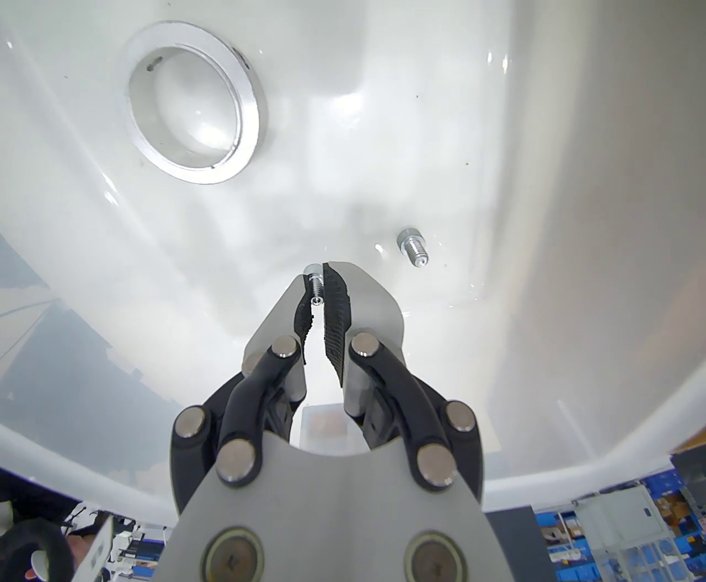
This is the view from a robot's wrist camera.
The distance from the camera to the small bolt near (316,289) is 12.6 cm.
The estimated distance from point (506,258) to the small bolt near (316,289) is 10.2 cm.
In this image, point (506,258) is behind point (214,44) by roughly 5.8 cm.
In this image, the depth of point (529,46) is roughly 8.1 cm.
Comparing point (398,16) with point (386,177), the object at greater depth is point (386,177).
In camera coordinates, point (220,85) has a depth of 9.3 cm.
